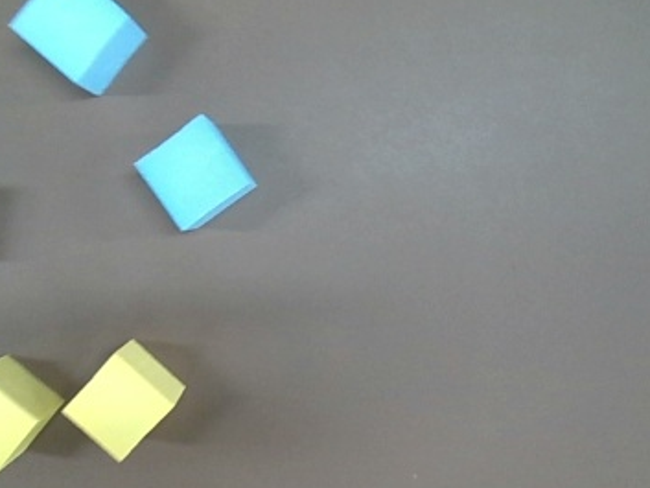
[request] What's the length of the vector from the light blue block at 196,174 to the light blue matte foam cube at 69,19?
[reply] ~13.7 cm
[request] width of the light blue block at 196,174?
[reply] ~6.4 cm
